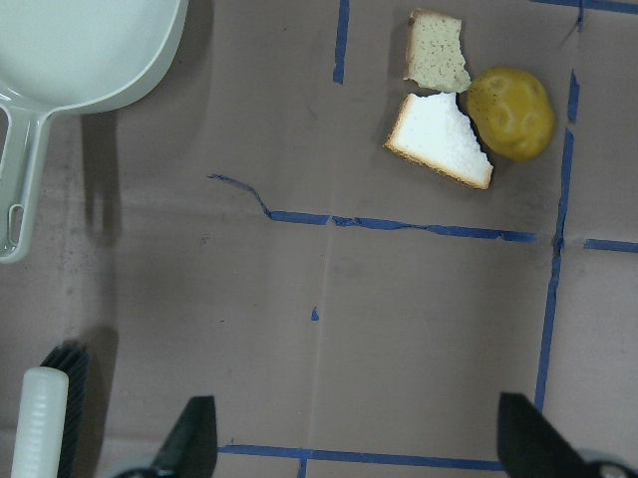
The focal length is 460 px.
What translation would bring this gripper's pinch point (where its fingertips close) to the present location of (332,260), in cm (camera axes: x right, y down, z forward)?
(0.0, -3.6, 30.3)

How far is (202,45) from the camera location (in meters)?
0.447

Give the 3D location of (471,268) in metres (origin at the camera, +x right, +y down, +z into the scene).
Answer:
(0.151, 0.030, 0.468)

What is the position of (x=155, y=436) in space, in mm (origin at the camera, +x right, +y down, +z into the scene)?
(-167, 199, 466)

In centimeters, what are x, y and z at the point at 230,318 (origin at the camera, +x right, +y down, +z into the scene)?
(-9.0, 7.9, 46.2)

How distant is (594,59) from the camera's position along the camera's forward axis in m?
0.461

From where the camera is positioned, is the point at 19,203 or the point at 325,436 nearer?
the point at 19,203

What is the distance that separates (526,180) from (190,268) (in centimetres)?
34.7

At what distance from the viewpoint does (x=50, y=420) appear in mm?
401

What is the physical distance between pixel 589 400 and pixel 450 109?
0.334m

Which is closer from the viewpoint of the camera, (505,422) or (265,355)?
(505,422)

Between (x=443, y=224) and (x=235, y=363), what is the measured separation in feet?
0.822

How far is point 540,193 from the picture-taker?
0.467 m

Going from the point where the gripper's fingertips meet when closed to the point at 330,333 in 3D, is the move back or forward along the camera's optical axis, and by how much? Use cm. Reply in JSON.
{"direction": "forward", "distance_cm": 30.6}

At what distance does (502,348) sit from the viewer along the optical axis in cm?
47.4

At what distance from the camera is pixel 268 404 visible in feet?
1.536

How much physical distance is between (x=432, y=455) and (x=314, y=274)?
0.224 m

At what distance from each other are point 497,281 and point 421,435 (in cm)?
17.7

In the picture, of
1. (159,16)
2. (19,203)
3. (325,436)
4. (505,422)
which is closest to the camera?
(505,422)

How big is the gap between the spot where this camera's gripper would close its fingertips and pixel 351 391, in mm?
326

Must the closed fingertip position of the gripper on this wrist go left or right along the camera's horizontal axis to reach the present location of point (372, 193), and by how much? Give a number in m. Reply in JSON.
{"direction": "right", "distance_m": 0.039}

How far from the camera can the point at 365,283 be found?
465mm

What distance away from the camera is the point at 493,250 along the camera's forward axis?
0.468 metres

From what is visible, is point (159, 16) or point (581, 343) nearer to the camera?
point (159, 16)

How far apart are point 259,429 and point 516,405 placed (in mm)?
384

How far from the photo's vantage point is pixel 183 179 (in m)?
0.453

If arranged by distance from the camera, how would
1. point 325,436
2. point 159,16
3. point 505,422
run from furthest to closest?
1. point 325,436
2. point 159,16
3. point 505,422
